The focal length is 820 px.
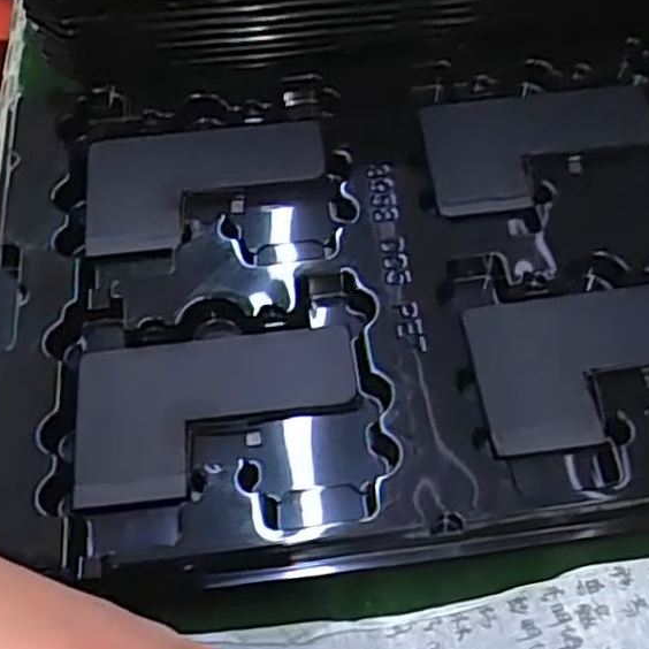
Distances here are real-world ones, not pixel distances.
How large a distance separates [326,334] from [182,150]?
0.106m

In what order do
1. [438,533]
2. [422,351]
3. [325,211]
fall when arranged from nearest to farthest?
[438,533] → [422,351] → [325,211]

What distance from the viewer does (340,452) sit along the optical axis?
276 mm

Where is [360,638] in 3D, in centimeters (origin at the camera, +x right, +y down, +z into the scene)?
(1.1, 9.8, 25.4)

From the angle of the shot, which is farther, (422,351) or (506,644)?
(422,351)

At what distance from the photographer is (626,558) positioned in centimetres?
26.2

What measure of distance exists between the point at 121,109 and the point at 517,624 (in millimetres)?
256

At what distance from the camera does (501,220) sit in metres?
0.317

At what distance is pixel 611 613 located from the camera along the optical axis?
25.4 centimetres

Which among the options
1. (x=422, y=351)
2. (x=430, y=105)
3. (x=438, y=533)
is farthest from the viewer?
(x=430, y=105)

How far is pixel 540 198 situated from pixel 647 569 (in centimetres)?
14.1

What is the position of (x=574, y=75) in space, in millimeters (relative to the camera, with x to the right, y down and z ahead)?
(107, -106, 350)

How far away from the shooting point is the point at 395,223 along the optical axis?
31.1cm

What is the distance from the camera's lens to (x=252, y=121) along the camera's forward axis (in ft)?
1.142

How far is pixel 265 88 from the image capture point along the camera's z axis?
34.9cm

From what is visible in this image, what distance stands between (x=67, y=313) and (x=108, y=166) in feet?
0.249

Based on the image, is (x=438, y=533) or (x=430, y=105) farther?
(x=430, y=105)

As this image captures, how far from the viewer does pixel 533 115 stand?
1.121 feet

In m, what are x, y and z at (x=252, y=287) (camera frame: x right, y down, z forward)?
(-0.026, -0.013, 0.295)

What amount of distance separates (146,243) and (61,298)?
1.59 inches

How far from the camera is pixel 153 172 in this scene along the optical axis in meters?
0.336

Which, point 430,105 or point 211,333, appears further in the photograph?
point 430,105

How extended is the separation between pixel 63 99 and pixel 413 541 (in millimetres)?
233
